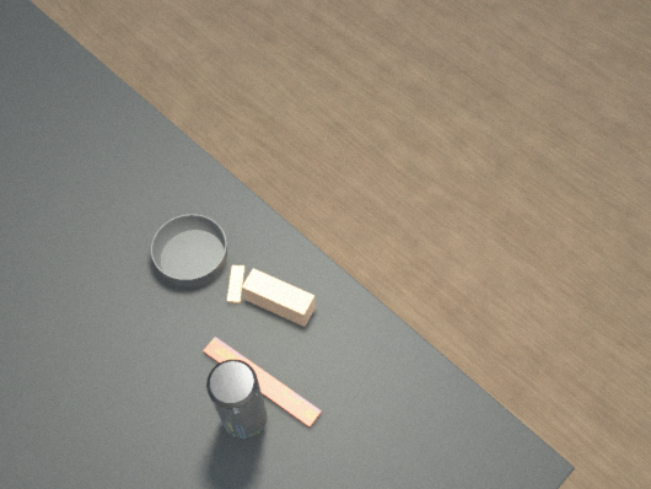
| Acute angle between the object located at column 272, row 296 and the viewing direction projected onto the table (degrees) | 64 |
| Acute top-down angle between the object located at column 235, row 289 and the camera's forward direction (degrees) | 4 |
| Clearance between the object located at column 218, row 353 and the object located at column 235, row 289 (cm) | 5 |
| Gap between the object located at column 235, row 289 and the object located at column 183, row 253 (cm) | 1 |
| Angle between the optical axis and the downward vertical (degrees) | 30 |
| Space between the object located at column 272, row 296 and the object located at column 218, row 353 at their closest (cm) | 6 |
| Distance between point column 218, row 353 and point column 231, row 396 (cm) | 16 |
